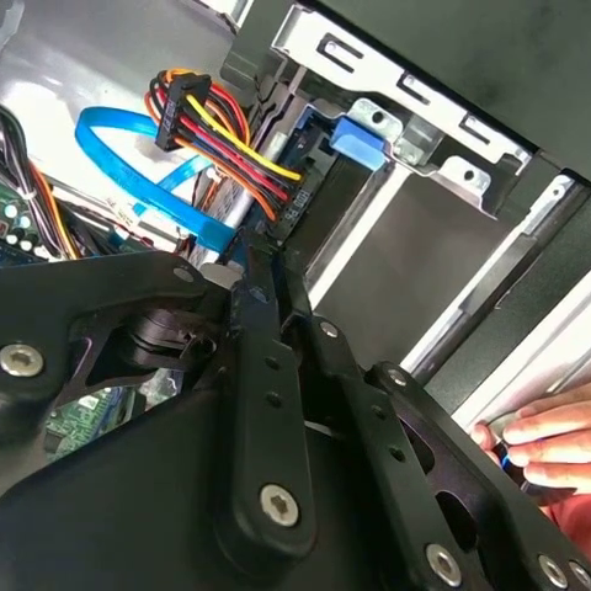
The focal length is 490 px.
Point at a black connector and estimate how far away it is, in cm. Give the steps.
Location: (185, 85)
Endpoints: (160, 147), (196, 76)
Apparent size = √((196 − 160)² + (147 − 76)²) = 80 px
Real size ≈ 2.5 cm
Depth = focal length × real size ÷ apparent size = 490 × 2.5 ÷ 80 = 15.3 cm
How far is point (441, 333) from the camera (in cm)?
17.0
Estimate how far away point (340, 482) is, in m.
0.08
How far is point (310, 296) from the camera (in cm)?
17.7
